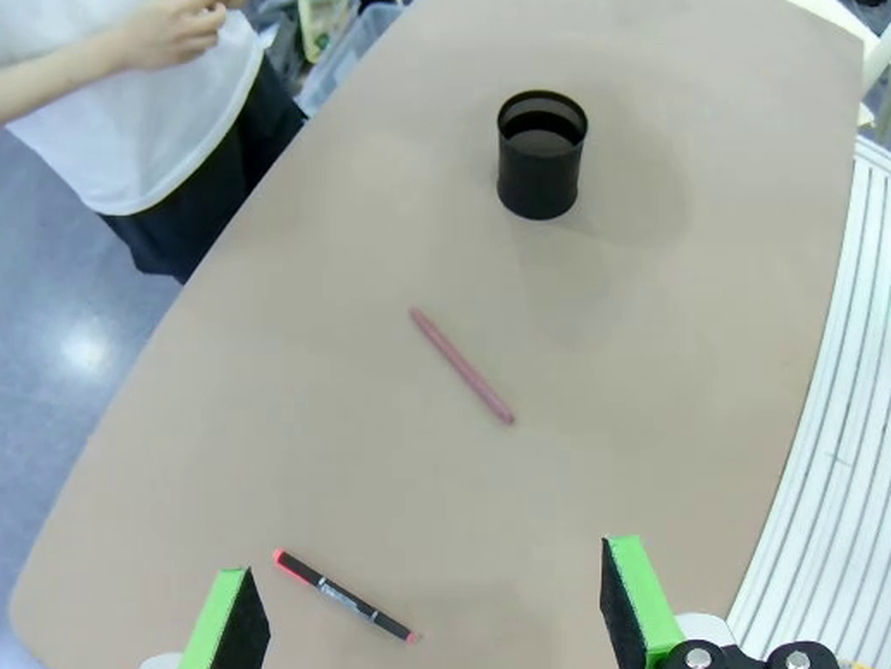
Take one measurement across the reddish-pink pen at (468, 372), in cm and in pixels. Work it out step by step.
Real span ≈ 14.1 cm
Opposite edges: (412, 310), (512, 422)
Span in pixels = √((512 − 412)² + (422 − 310)²) = 150 px
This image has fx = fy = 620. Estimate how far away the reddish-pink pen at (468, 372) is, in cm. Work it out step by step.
Distance = focal length × real span ÷ span in pixels = 620 × 14.1 ÷ 150 = 58.3 cm
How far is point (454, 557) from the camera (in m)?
0.51
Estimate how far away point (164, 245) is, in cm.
88.9
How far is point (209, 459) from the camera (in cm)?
56.1
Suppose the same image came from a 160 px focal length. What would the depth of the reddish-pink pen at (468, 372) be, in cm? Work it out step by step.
Distance = focal length × real span ÷ span in pixels = 160 × 14.1 ÷ 150 = 15.0 cm
